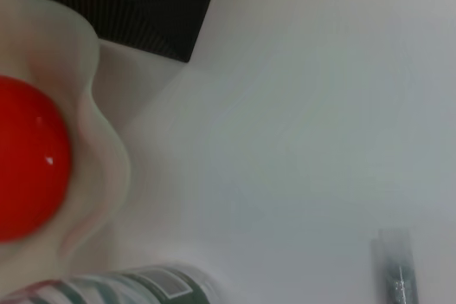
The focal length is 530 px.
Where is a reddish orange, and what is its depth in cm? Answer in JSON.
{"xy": [23, 158], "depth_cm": 25.1}
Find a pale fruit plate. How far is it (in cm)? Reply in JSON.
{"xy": [103, 161], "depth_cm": 25.1}
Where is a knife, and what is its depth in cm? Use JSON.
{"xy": [397, 294], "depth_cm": 25.2}
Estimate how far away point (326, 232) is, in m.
0.265
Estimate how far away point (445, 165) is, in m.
0.264
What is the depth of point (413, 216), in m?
0.260
